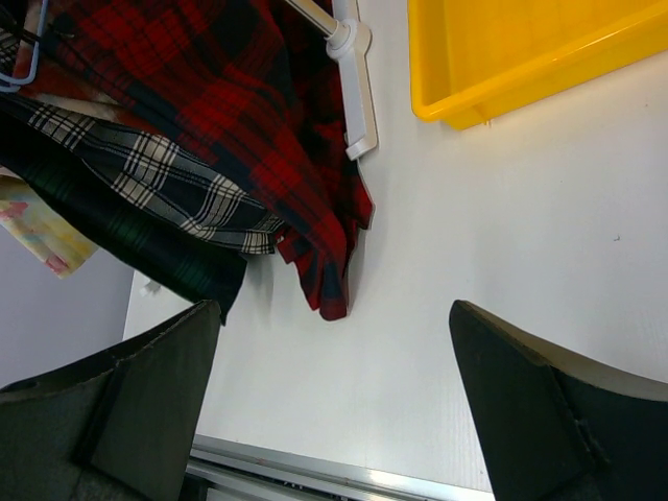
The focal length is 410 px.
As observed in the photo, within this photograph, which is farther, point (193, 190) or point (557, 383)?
point (193, 190)

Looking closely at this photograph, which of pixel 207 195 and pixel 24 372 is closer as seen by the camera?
pixel 207 195

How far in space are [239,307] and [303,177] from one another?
0.259 m

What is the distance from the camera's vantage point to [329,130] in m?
0.476

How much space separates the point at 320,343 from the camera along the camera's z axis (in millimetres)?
468

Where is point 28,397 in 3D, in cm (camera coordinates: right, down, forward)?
(-4.8, 2.2, 6.3)

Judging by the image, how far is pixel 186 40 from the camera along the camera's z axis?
364 mm

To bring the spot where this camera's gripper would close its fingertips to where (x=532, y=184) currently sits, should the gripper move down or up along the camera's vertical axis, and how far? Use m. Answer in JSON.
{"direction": "up", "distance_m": 0.080}

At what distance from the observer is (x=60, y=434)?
0.064m

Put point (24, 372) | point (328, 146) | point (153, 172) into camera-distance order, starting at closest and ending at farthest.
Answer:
point (153, 172) → point (328, 146) → point (24, 372)

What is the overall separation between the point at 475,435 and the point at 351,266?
0.211 m

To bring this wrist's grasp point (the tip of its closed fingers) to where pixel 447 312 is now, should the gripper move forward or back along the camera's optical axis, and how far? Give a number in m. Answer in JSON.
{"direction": "forward", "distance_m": 0.223}

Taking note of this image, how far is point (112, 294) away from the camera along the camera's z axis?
0.866m

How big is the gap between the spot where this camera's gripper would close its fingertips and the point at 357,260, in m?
0.310

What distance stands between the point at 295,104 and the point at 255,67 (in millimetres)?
70

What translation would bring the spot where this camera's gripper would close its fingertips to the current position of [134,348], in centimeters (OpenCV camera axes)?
(-4.7, 0.3, -5.3)

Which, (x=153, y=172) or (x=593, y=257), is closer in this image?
(x=593, y=257)

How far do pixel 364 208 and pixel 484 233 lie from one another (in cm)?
14.1

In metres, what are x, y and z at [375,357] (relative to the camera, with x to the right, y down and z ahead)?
(0.037, 0.104, 0.414)

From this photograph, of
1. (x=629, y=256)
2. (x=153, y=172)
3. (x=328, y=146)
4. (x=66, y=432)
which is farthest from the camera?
(x=328, y=146)

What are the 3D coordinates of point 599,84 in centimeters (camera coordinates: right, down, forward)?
(21.3, -13.9, 32.9)

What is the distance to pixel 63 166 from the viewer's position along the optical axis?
40.3 centimetres

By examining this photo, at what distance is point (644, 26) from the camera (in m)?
0.278

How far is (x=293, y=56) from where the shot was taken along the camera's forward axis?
534 mm

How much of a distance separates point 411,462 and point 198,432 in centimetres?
35.6

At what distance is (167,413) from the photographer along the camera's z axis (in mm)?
104

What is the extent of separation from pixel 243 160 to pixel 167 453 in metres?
0.319
